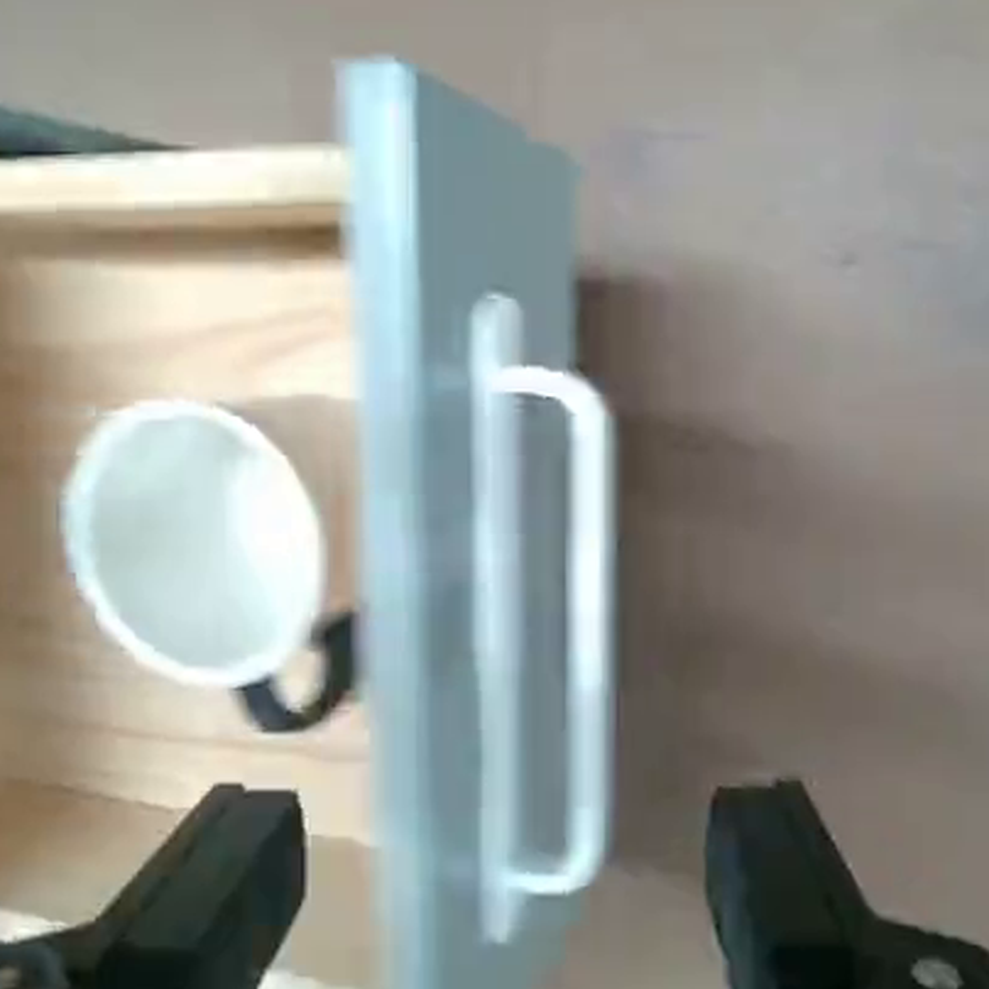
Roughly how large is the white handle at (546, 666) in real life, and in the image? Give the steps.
True size ≈ 16.2 cm
Edge pixels: (542, 367), (550, 893)
Apparent size = sqrt((550 - 542)^2 + (893 - 367)^2) = 526 px
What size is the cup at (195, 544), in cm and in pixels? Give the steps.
True size ≈ 11.3 cm
Edge pixels: (152, 403), (249, 716)
Apparent size = sqrt((249 - 152)^2 + (716 - 403)^2) = 328 px
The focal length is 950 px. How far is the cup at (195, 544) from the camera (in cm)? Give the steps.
Depth = focal length * true size / apparent size = 950 * 11.3 / 328 = 32.7 cm
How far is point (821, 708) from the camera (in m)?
0.53
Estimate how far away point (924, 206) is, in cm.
46.4
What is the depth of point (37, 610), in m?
0.44
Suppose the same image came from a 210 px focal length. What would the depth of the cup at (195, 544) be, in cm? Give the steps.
Depth = focal length * true size / apparent size = 210 * 11.3 / 328 = 7.2 cm
